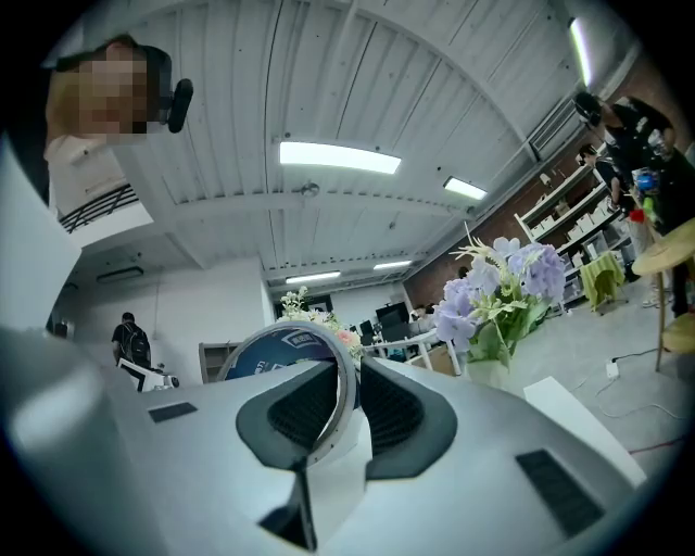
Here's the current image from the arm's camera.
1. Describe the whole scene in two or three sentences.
A wide fisheye view shows a large indoor workspace with a white ribbed ceiling and bright rectangular lights. Dark gripper fingers are in the foreground by a round object with a pale rim and a blue face, with purple and pale flowers behind. Several people are around the room, and shelves stand along the right side.
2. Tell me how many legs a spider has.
A spider has eight legs.
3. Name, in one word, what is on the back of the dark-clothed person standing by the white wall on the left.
Backpack
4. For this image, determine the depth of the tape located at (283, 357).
0.12 meters
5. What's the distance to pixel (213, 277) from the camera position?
2.41 meters
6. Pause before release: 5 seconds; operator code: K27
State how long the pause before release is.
The pause before release is 5 seconds.
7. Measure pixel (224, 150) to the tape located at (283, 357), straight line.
2.06 meters
